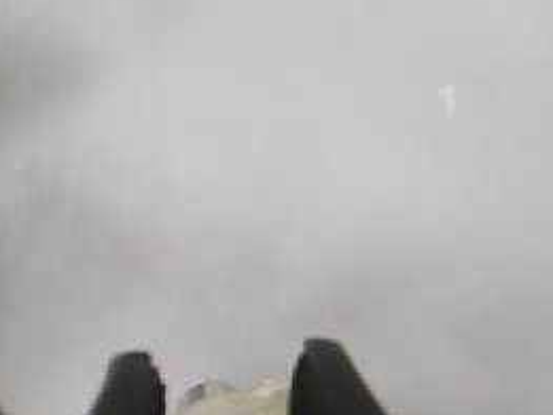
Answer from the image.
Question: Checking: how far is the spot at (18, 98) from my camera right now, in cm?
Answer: about 30.2cm

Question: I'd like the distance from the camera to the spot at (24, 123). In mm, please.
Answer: about 300mm

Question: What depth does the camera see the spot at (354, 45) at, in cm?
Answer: about 22.5cm

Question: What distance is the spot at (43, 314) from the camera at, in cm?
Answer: about 30.0cm

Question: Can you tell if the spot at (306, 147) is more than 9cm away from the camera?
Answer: yes

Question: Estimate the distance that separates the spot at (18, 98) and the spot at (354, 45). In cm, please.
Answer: about 12.1cm

